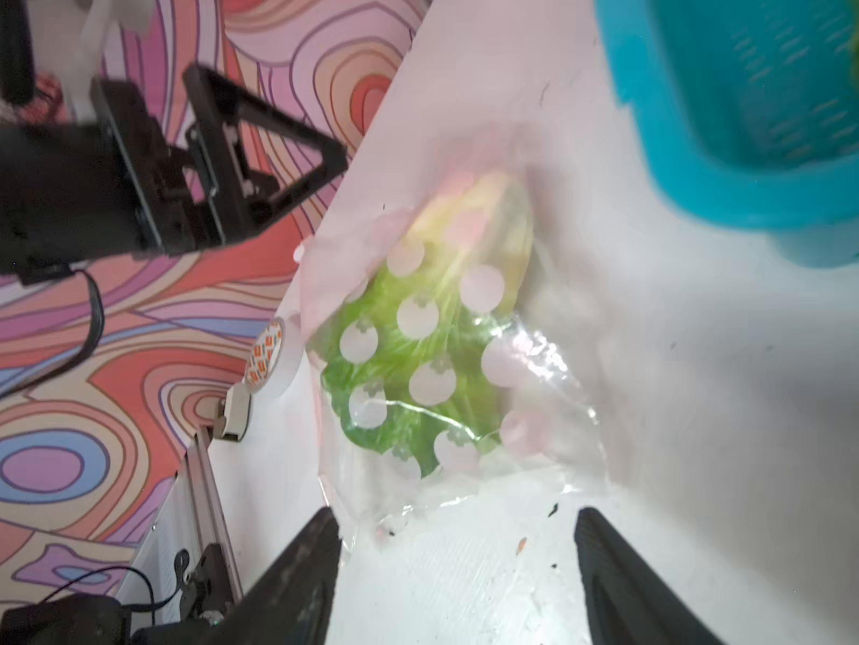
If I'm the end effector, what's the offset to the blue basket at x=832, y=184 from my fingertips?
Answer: right: 8.2 centimeters, up: 7.8 centimeters, forward: 2.2 centimeters
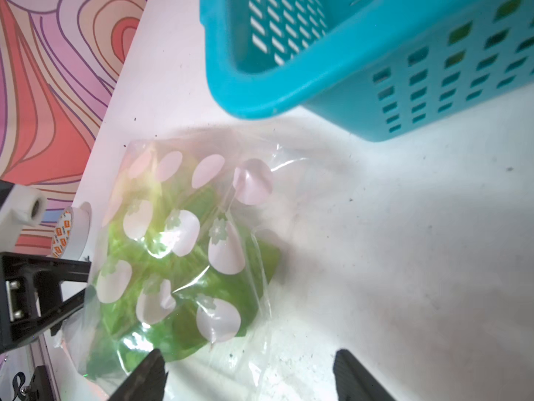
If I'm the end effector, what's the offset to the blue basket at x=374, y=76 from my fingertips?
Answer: right: 4.4 centimeters, up: 9.1 centimeters, forward: 3.6 centimeters
